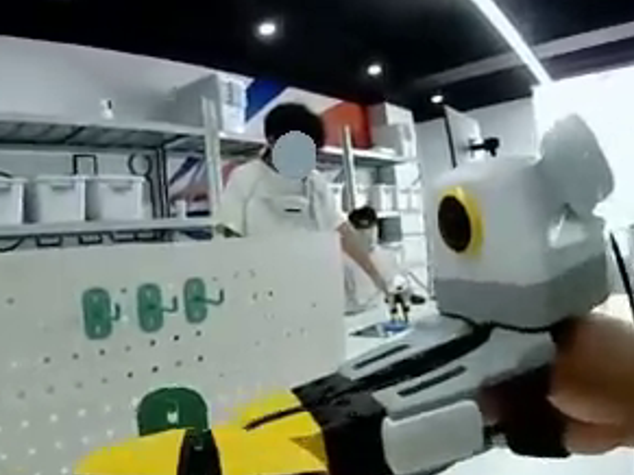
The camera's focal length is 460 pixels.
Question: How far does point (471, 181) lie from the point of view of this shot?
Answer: Roughly 0.168 m from the viewpoint.

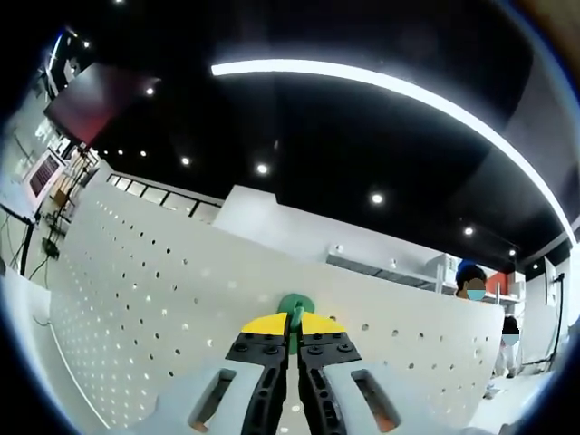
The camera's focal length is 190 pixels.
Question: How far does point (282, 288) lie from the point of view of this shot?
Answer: Roughly 0.134 m from the viewpoint.

